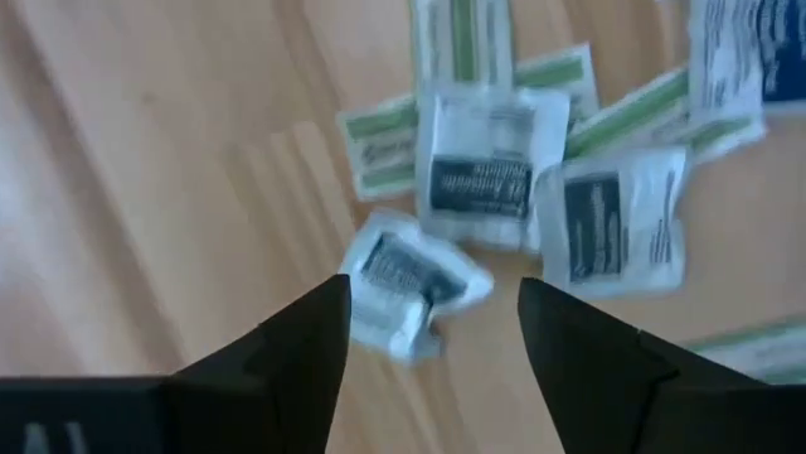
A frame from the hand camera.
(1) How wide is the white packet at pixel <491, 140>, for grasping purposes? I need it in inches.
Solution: 1.7 inches
